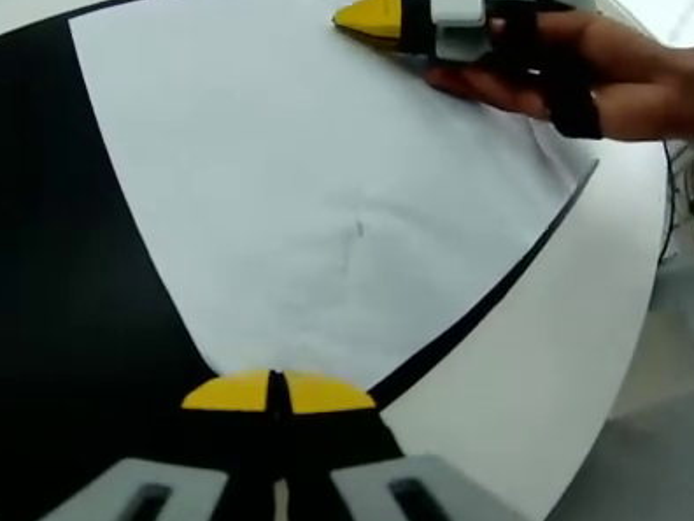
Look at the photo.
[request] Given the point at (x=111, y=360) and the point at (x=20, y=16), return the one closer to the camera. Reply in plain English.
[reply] The point at (x=111, y=360), it seems.
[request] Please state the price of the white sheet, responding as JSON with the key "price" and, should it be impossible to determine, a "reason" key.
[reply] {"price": null, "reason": "The price of the sheet cannot be determined from the photo."}
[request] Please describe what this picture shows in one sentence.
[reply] A white sheet lies partly over a black surface on a pale table, with a yellow-tipped gripper at the bottom edge and a hand holding a similar yellow-tipped device at the upper right.
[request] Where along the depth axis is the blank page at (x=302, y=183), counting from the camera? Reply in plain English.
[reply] Close to 16.5 centimetres.
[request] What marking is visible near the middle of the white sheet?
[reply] There is a short, thin, dark mark on the sheet.
